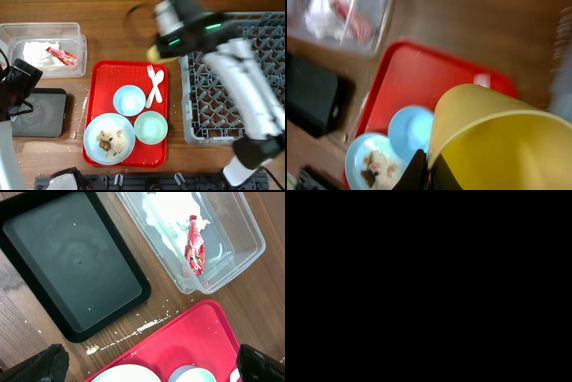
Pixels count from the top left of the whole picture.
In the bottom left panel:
jaw tips to the red tray seen at column 196, row 339 forward along the gripper's pointing direction: 11 inches
the black tray seen at column 70, row 263 lateral offset from the fingertips: left 6 inches
side offset from the gripper to the red tray seen at column 196, row 339: right 4 inches
